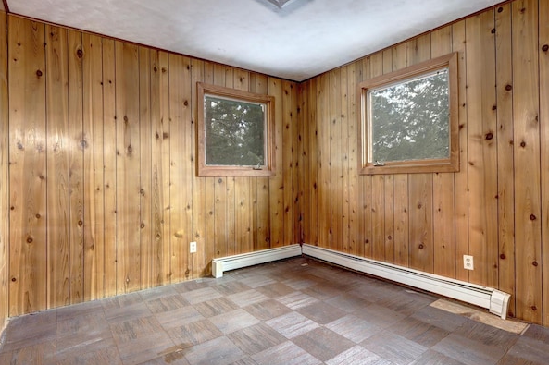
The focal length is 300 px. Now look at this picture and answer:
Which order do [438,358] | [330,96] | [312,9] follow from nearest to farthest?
[438,358] < [312,9] < [330,96]

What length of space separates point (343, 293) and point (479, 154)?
5.16 feet

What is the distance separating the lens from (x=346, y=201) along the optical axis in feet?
11.1

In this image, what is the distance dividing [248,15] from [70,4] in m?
1.24

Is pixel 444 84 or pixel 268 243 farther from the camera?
pixel 268 243

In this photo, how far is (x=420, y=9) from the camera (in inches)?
89.0

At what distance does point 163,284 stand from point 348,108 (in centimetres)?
264

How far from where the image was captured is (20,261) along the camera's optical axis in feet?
7.50

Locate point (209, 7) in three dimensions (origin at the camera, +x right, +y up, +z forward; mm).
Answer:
(-469, 1267, 2226)

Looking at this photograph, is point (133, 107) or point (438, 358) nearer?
point (438, 358)

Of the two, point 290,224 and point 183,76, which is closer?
point 183,76

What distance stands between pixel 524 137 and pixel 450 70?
77 centimetres

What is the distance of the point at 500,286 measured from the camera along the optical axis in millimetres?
2202

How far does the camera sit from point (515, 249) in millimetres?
2138

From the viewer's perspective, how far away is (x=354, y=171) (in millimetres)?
3290

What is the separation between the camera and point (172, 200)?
2994 millimetres

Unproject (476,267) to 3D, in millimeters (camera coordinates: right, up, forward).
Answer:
(1577, -666, 2336)

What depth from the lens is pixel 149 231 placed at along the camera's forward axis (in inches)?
112

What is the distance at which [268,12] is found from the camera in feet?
7.51

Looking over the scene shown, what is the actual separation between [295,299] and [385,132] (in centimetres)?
183

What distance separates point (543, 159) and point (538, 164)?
0.14 feet

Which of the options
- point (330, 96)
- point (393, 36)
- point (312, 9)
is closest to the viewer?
point (312, 9)

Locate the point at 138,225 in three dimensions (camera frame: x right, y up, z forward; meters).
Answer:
(-1.25, -0.40, 2.80)
